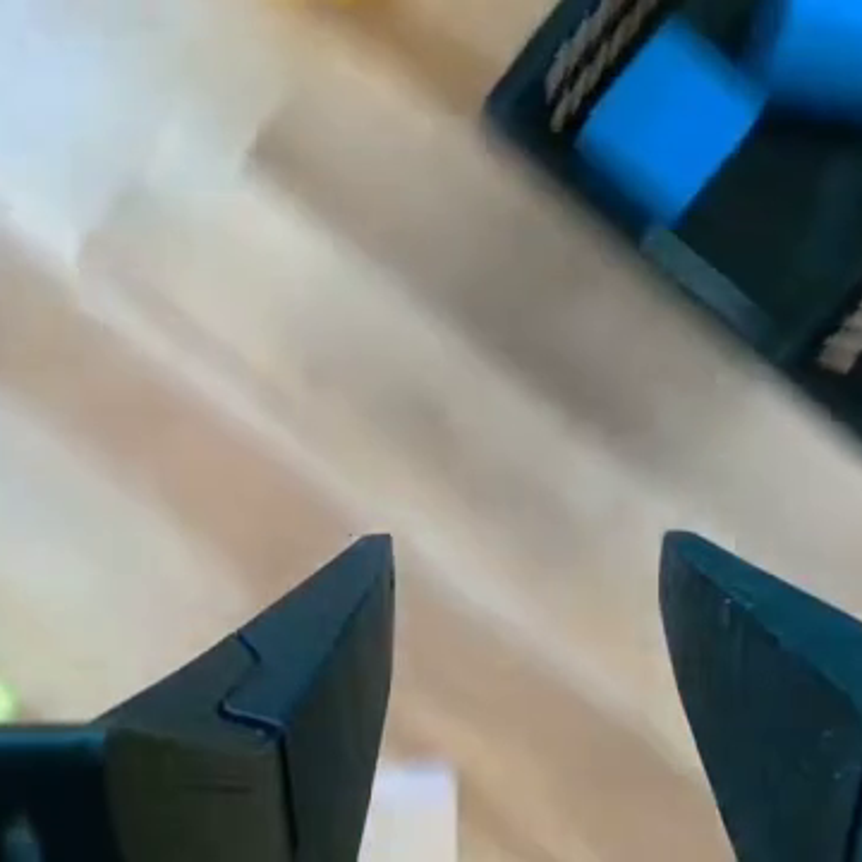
In the tool frame, the up-or-down offset from the tool line to the black bin at (x=832, y=264) is 25 millimetres up.
Measured against the claw, the black bin at (x=832, y=264) lies right.
Counting only the direction the gripper points, the black bin at (x=832, y=264) is ahead of the jaw tips by 115 millimetres.
